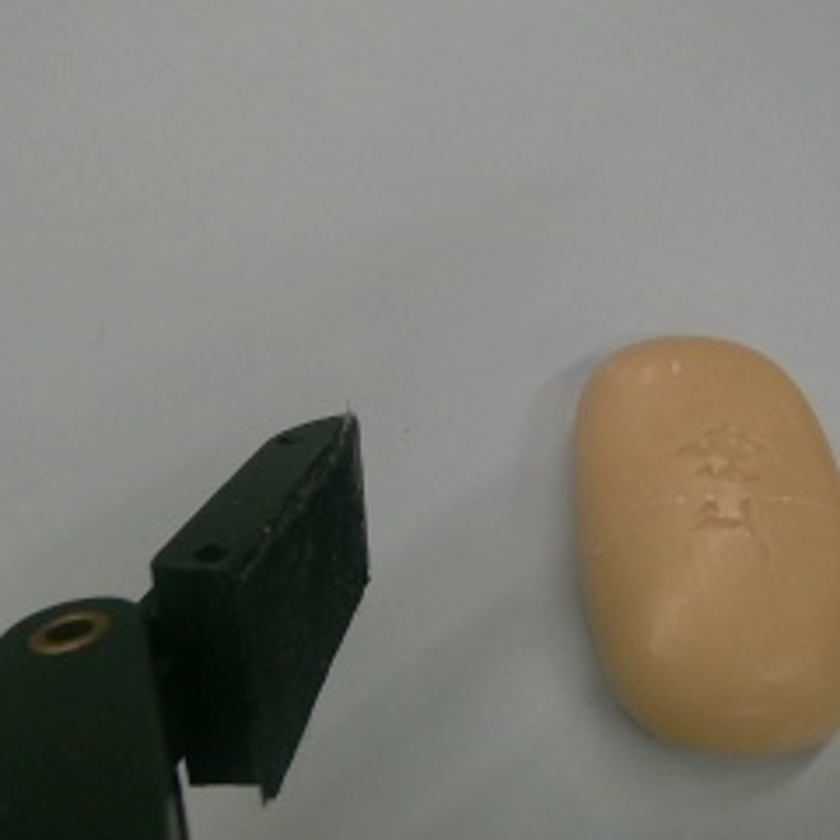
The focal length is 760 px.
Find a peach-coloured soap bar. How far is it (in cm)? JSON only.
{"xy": [722, 586], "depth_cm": 13.7}
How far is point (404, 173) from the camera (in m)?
0.23
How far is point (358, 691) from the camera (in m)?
0.15
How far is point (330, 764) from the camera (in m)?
0.14
